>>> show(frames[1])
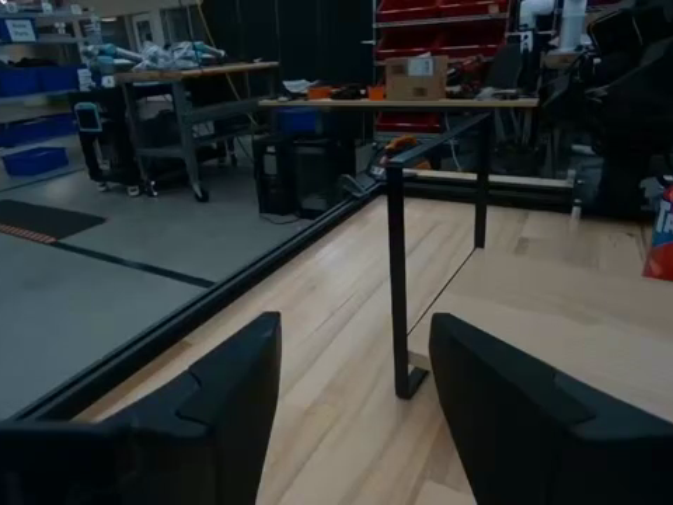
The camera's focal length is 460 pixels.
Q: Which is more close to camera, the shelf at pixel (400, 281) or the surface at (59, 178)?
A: The shelf at pixel (400, 281)
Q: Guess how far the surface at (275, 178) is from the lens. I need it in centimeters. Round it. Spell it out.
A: Three hundred twenty-six centimetres
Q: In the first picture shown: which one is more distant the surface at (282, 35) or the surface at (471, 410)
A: The surface at (282, 35)
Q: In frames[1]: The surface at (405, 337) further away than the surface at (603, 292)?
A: Nope
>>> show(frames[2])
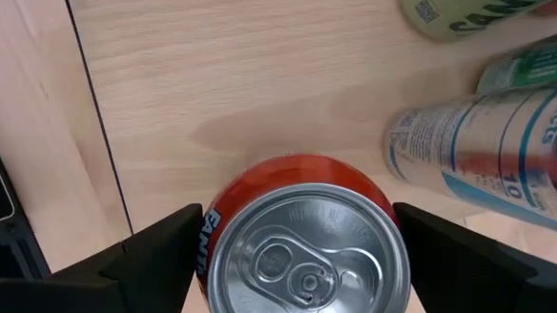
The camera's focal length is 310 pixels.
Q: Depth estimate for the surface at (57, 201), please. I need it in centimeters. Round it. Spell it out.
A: Twenty-three centimetres
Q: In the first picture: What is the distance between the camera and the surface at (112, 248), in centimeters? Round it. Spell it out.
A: Two hundred seventy-eight centimetres
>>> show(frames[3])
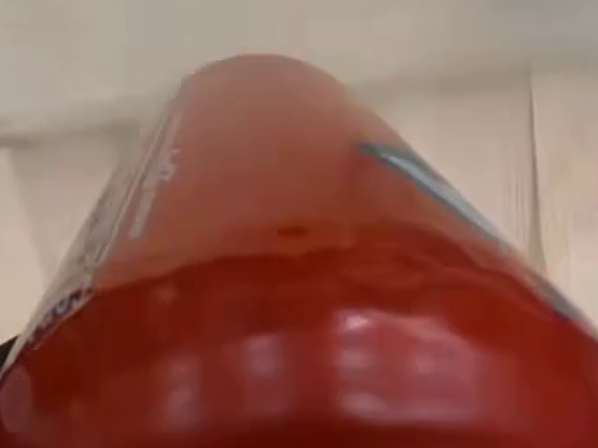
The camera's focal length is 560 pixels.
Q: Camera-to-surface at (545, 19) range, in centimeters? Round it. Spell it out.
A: Twenty-one centimetres
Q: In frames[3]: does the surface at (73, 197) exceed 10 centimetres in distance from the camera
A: Yep
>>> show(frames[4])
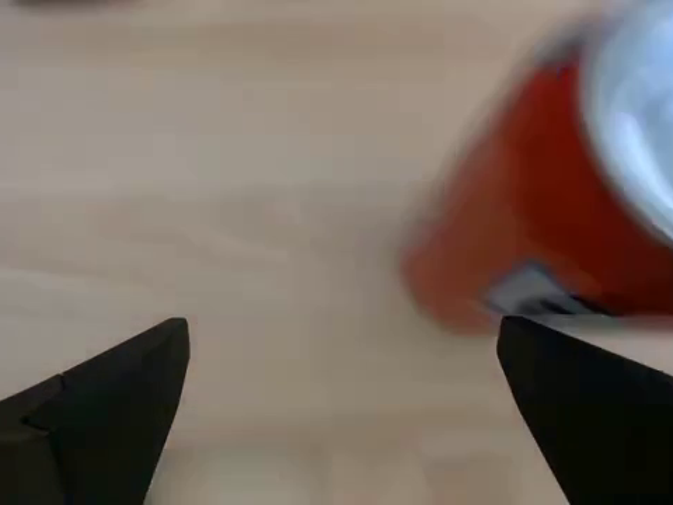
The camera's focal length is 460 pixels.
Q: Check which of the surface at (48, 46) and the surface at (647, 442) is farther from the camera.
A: The surface at (48, 46)
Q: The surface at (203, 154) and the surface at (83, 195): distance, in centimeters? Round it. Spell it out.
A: Six centimetres
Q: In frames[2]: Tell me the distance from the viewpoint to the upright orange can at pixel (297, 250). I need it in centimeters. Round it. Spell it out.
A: Eight centimetres
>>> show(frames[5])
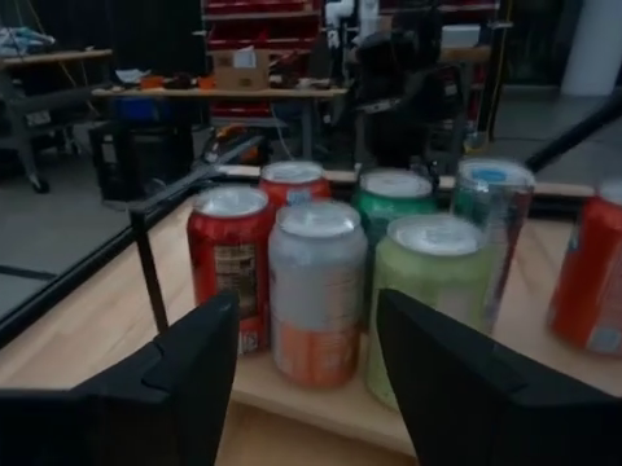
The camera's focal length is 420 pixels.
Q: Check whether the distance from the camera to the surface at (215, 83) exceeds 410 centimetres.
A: Nope
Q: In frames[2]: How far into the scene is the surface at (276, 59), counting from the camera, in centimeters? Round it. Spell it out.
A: Twenty centimetres
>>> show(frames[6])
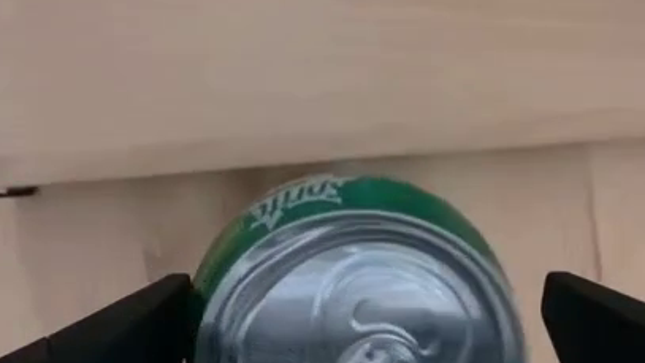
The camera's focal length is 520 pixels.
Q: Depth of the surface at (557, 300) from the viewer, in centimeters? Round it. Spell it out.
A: Ten centimetres
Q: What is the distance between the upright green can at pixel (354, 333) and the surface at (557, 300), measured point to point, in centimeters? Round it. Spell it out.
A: Four centimetres
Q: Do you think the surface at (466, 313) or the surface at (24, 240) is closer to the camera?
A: The surface at (466, 313)
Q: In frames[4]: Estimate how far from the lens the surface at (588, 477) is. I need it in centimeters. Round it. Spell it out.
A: Eight centimetres
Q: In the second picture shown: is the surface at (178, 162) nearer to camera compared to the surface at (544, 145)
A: Nope
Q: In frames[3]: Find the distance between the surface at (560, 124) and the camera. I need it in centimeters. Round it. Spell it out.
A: Twenty-six centimetres
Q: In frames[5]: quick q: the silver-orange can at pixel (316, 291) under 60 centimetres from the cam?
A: Yep
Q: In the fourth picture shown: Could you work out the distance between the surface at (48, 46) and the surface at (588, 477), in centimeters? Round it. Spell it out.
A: Twenty-seven centimetres
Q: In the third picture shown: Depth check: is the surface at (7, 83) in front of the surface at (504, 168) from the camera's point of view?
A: Yep
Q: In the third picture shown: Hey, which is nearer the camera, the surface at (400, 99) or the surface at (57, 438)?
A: The surface at (57, 438)
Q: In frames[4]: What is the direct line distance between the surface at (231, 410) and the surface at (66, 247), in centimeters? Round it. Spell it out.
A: Ten centimetres
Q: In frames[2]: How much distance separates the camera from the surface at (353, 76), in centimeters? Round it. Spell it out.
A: Twenty centimetres
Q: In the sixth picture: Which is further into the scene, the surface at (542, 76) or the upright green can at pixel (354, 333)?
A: The surface at (542, 76)
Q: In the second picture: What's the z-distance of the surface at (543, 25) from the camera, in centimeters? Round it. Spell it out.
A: Twenty-one centimetres
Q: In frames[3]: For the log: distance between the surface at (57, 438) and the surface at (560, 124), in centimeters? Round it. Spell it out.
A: Twenty-five centimetres
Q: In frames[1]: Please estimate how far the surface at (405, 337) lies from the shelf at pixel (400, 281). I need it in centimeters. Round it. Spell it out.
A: Five centimetres
